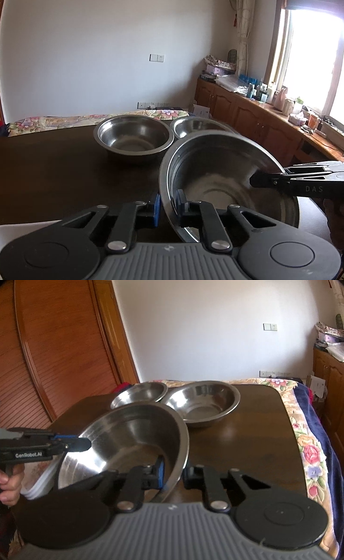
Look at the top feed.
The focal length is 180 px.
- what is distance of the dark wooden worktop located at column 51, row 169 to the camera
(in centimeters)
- It's 21.8 centimeters away.
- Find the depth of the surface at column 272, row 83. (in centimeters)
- Looks like 151.2 centimeters.
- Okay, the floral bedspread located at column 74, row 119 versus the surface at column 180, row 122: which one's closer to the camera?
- I'd say the surface at column 180, row 122.
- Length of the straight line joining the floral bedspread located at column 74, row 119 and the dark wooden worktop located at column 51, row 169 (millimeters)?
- About 1042 millimeters.
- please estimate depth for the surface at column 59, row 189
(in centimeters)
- About 19.2 centimeters.
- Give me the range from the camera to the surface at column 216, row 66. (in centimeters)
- It's 183.5 centimeters away.
